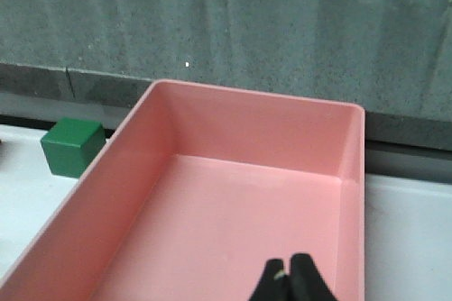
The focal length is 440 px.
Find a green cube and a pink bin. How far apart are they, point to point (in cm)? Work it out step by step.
Green cube: at (73, 142), depth: about 48.9 cm
Pink bin: at (215, 181), depth: about 51.9 cm
Gap across the image: about 15.6 cm
Depth gap = 51.9 - 48.9 = 3.0 cm
Distance = sqrt(gap across the image^2 + depth gap^2) = sqrt(15.6^2 + 3.0^2) = 15.9 cm
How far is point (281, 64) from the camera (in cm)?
57.5
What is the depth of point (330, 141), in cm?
51.1
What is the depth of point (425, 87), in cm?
55.1
